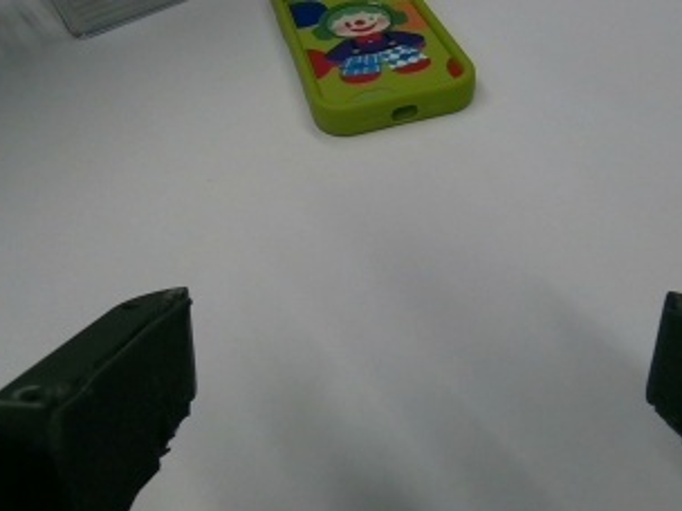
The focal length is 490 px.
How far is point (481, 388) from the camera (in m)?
0.14
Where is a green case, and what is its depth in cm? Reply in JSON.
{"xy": [380, 61], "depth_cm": 22.5}
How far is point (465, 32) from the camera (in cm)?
25.7
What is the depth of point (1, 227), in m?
0.19
